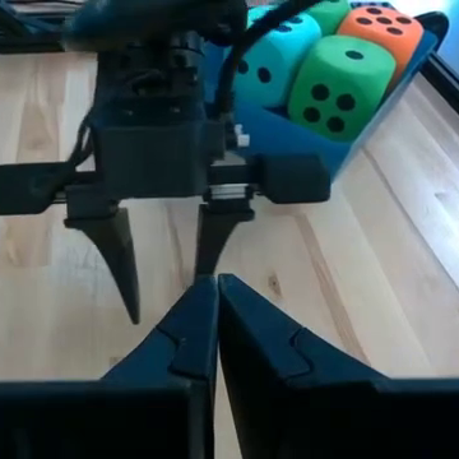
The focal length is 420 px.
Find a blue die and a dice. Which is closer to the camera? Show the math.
Blue die: pixel (273, 58), depth ≈ 41.1 cm
Dice: pixel (347, 68), depth ≈ 37.3 cm
Comparison: 37.3 < 41.1
Closer: dice
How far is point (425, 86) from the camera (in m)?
0.511
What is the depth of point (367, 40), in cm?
41.9
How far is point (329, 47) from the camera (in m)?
0.395
